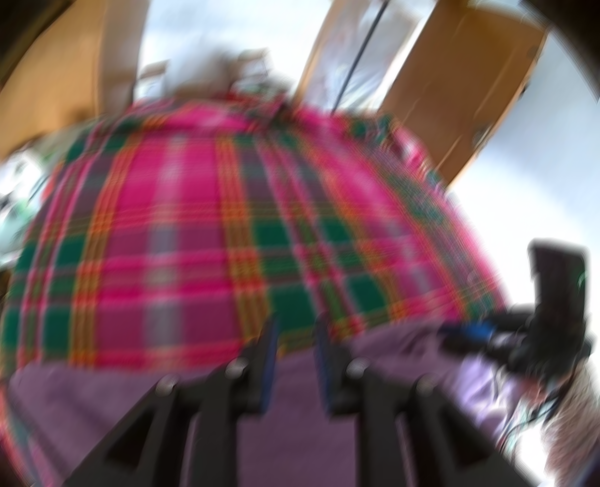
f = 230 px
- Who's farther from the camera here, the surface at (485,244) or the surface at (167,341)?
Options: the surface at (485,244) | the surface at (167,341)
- the surface at (485,244)
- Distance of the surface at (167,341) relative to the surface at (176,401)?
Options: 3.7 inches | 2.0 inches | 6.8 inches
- 3.7 inches
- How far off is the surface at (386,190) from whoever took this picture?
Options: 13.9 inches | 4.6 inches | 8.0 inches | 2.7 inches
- 13.9 inches
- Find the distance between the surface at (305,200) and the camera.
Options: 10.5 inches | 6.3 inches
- 10.5 inches
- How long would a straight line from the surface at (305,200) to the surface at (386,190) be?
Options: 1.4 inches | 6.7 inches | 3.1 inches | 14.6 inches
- 6.7 inches
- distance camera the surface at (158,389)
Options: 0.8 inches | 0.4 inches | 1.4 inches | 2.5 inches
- 2.5 inches
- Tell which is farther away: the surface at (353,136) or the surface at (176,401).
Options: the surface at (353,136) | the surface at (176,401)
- the surface at (353,136)
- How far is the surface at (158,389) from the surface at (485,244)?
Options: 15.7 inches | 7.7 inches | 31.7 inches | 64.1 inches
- 64.1 inches
